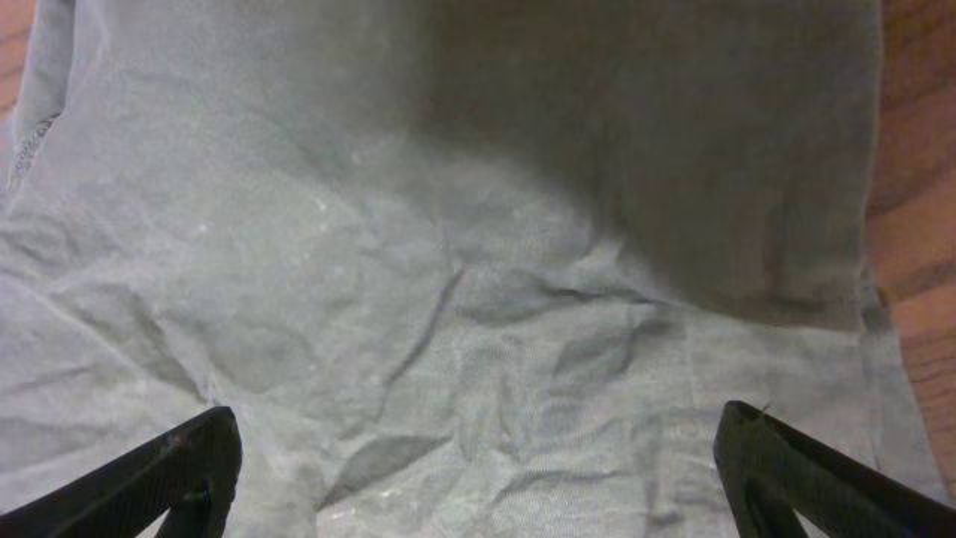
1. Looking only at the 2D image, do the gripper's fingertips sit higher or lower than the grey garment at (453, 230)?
lower
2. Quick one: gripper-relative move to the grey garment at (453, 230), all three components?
0.3 inches to the left / 0.5 inches up / 3.3 inches forward
